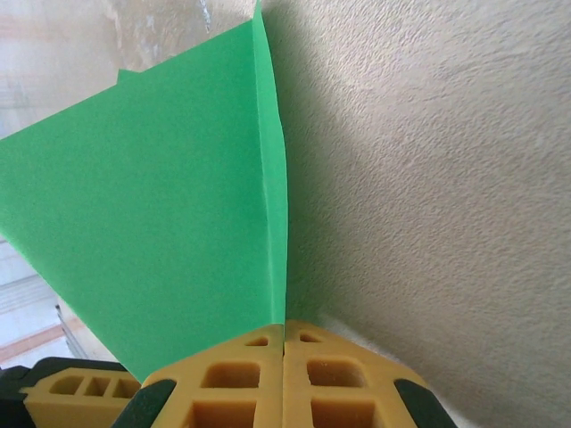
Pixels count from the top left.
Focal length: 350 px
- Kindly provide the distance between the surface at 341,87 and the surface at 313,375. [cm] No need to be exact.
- ~6 cm.
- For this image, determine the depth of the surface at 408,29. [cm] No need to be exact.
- ~7 cm.
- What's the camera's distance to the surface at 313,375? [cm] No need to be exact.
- ~7 cm.
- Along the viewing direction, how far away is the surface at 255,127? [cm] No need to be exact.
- ~10 cm.
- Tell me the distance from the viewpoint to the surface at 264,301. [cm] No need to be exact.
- ~11 cm.
